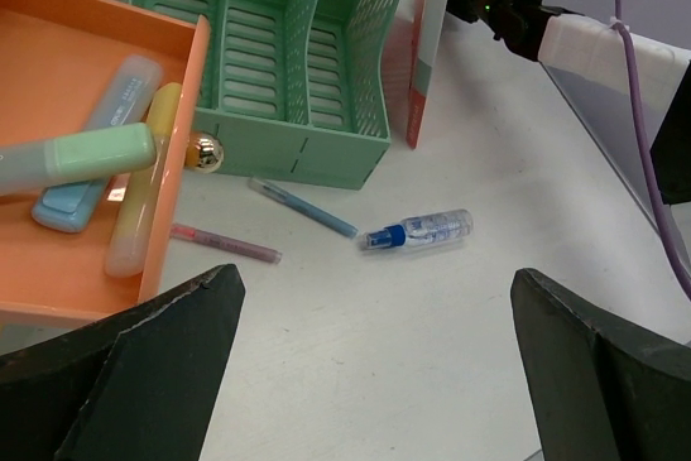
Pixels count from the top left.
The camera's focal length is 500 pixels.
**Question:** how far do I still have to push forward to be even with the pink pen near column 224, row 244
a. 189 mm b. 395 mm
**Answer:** a. 189 mm

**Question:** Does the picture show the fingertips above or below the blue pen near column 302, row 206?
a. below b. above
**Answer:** a. below

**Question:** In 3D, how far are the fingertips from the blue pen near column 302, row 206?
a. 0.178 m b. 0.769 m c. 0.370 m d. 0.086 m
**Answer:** c. 0.370 m

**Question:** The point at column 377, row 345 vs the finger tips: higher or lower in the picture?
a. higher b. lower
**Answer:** b. lower

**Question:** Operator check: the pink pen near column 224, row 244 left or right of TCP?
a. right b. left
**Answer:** b. left

